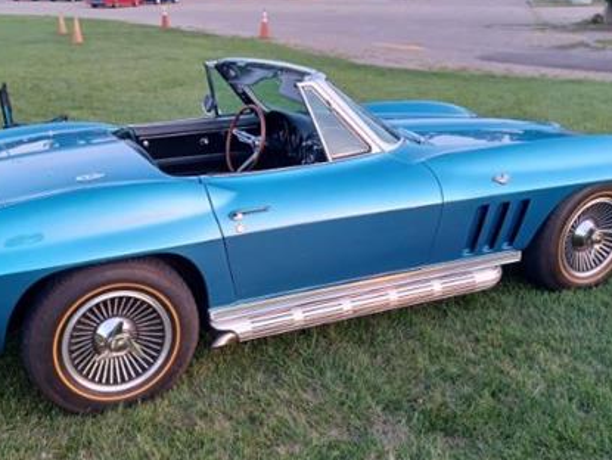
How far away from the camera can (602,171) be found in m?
3.57

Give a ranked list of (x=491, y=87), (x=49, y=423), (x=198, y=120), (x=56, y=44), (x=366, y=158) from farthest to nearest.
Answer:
(x=56, y=44)
(x=491, y=87)
(x=198, y=120)
(x=366, y=158)
(x=49, y=423)

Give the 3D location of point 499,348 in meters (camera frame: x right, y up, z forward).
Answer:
(0.91, -0.57, 3.16)

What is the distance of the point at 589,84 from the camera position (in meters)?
11.3

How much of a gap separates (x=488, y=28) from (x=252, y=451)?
22.5m

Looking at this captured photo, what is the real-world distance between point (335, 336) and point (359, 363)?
0.84 ft

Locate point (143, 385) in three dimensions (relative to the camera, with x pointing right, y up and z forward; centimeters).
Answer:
(-68, -65, 262)

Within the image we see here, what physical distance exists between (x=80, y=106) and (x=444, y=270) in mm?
6306

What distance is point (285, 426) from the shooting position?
101 inches

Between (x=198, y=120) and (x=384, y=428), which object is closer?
(x=384, y=428)

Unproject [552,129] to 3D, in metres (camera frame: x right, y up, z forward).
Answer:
(1.47, 0.60, 4.07)

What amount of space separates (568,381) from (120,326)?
1.94m

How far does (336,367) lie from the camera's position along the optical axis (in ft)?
9.70

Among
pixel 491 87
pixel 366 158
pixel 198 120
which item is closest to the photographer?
pixel 366 158

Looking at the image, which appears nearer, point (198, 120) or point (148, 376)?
point (148, 376)

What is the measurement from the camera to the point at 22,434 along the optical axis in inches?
94.7

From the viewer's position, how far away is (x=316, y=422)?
2.60 m

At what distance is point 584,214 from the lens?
11.9 ft

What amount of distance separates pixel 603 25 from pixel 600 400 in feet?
77.3

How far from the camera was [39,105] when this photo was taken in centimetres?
826

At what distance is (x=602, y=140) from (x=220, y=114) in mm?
2155

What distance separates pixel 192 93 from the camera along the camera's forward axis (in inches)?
368

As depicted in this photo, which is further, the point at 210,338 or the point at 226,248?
the point at 210,338
